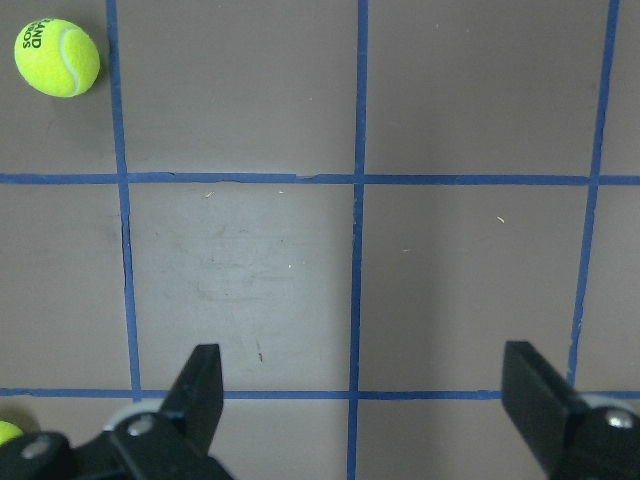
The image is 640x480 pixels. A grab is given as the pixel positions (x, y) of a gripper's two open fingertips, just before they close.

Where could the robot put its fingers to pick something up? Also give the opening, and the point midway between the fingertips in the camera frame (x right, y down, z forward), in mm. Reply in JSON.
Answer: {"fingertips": [[51, 106], [72, 11]], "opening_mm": 86, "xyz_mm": [-240, -161, 420]}

